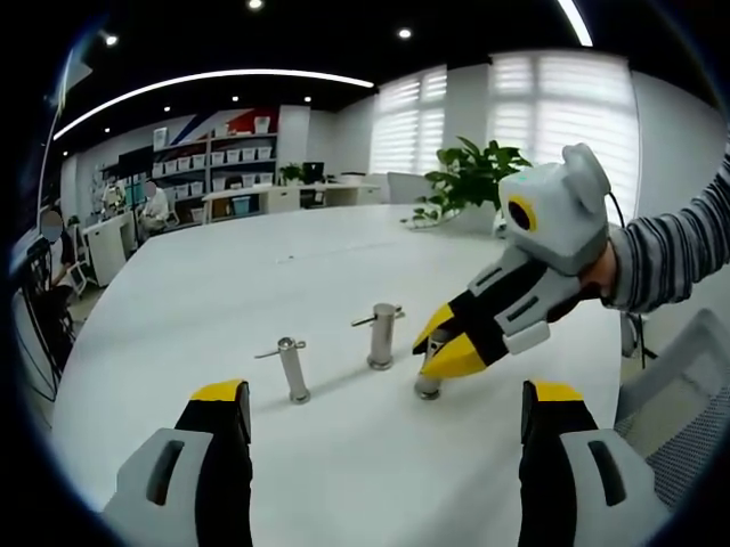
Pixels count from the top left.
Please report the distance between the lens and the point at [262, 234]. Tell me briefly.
0.656 m, roughly.
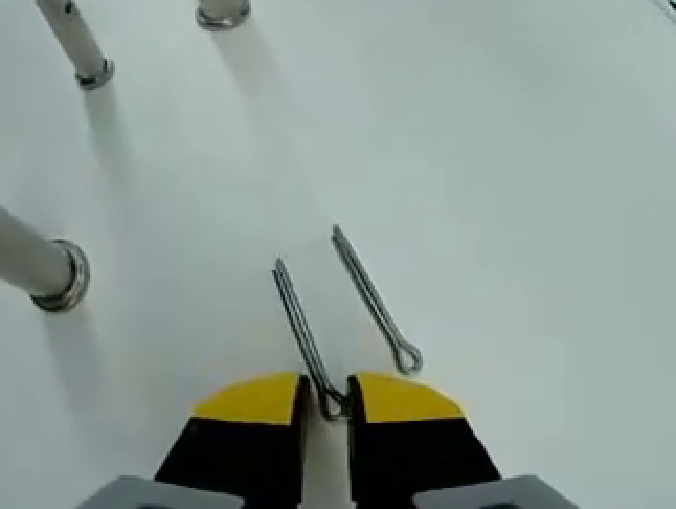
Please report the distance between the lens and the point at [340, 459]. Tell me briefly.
0.126 m, roughly.
